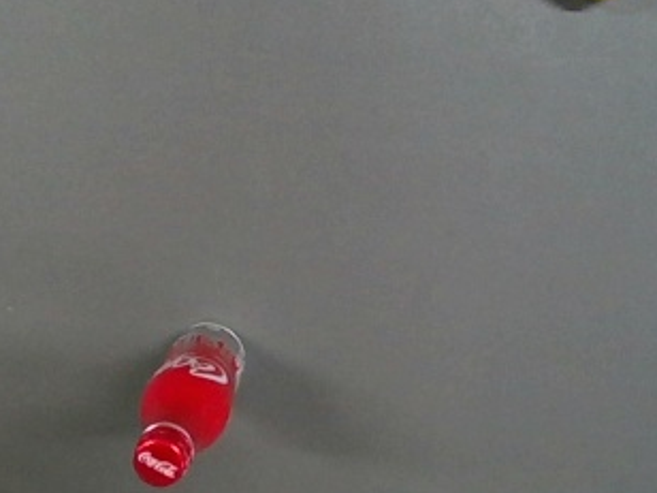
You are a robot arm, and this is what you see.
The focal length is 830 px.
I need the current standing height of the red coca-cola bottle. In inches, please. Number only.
7.6

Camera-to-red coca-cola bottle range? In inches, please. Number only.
18.0

